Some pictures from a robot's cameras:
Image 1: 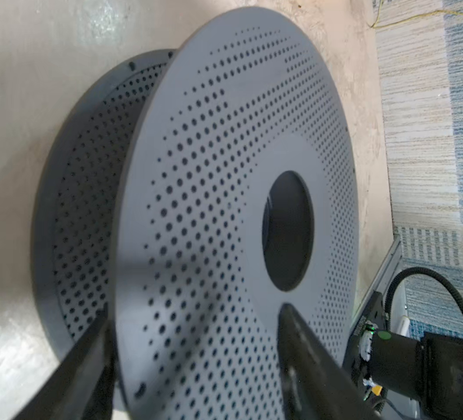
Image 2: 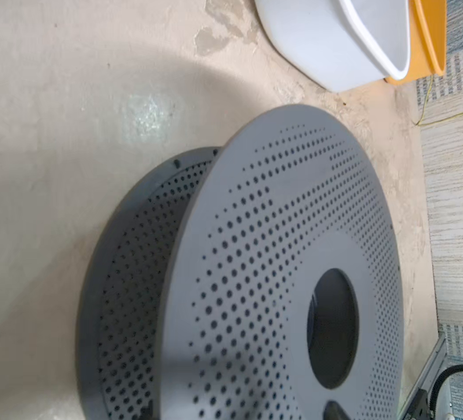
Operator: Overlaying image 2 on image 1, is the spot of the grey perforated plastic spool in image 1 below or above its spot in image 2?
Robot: Above.
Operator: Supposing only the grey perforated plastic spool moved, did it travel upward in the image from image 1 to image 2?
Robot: No.
